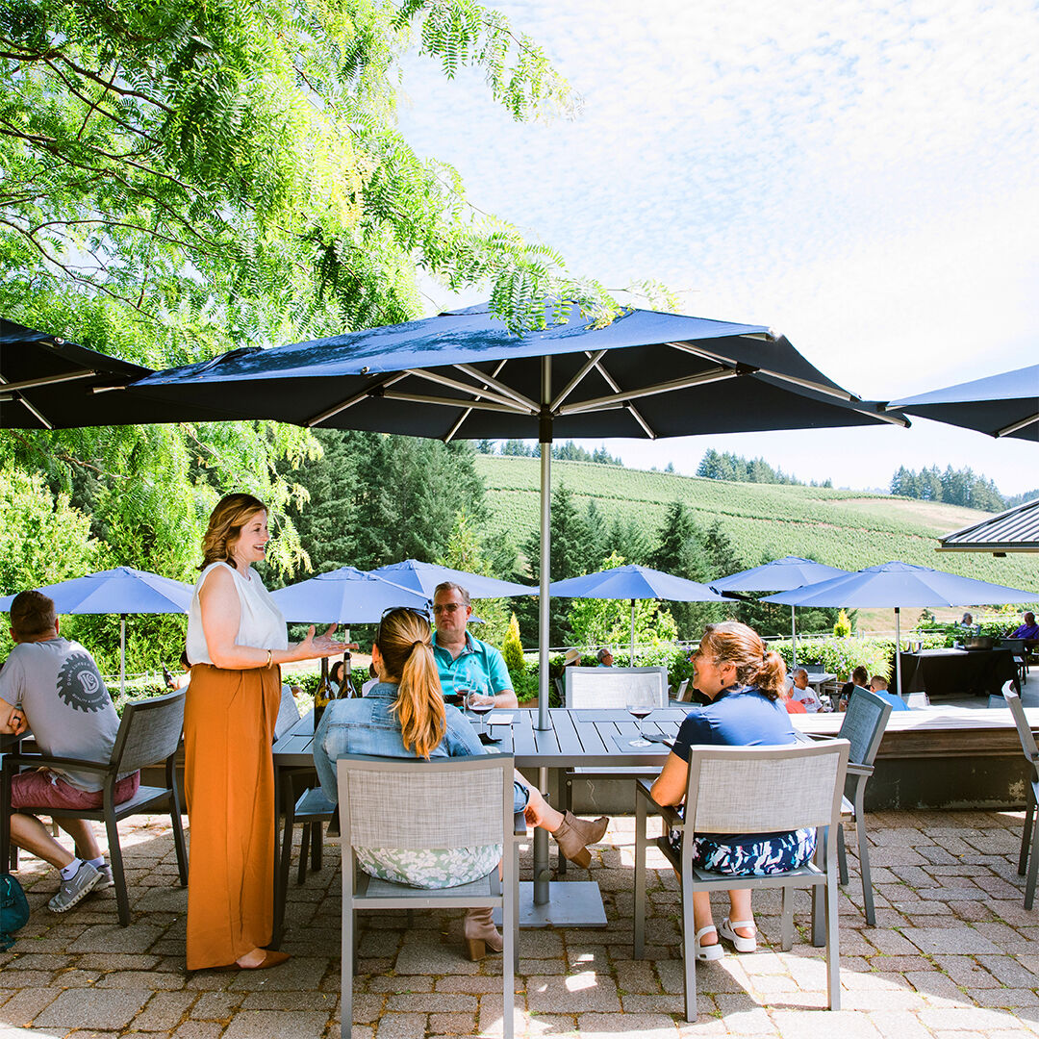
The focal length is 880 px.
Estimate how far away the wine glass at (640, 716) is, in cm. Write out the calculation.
Edges: (640, 704), (641, 745)
Real span ~ 18.1 cm
Apparent span = sqrt((641 - 640)**2 + (745 - 704)**2) = 41 px
Distance from the camera = focal length * real span / apparent span = 880 * 18.1 / 41 = 388.5 cm
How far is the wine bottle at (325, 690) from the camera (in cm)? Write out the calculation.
Edges: (327, 658), (314, 729)
Real span ~ 37.0 cm
Apparent span = sqrt((327 - 314)**2 + (729 - 658)**2) = 72 px
Distance from the camera = focal length * real span / apparent span = 880 * 37.0 / 72 = 452.2 cm
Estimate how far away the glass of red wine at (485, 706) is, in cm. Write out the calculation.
Edges: (480, 694), (480, 722)
Real span ~ 12.8 cm
Apparent span = 722 - 694 = 28 px
Distance from the camera = focal length * real span / apparent span = 880 * 12.8 / 28 = 402.3 cm
